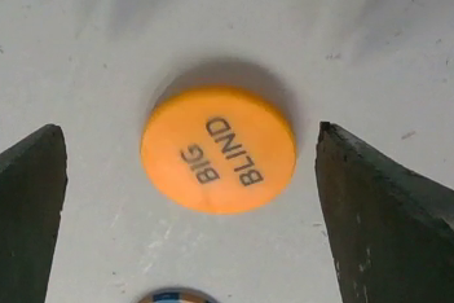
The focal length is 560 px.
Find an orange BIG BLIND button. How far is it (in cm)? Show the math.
Location: (220, 150)
Edges: (141, 150), (295, 150)
Size in the image = 295 - 141 = 154 px
Physical size: about 4.7 cm
Distance from the camera = focal length * physical size / size in the image = 560 * 4.7 / 154 = 17.1 cm
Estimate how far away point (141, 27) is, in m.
0.161
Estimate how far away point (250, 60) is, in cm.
16.3
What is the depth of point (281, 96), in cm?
16.8
